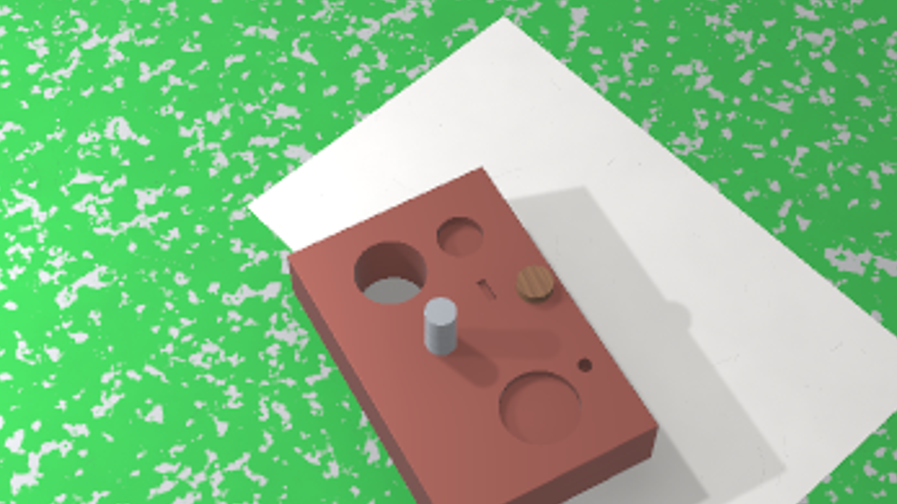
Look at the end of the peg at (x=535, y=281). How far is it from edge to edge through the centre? ~0.9 inches
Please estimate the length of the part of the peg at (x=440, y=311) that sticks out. ~1.4 inches
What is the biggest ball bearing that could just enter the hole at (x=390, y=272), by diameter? ~1.8 inches
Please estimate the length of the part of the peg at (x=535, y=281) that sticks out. ~0.3 inches
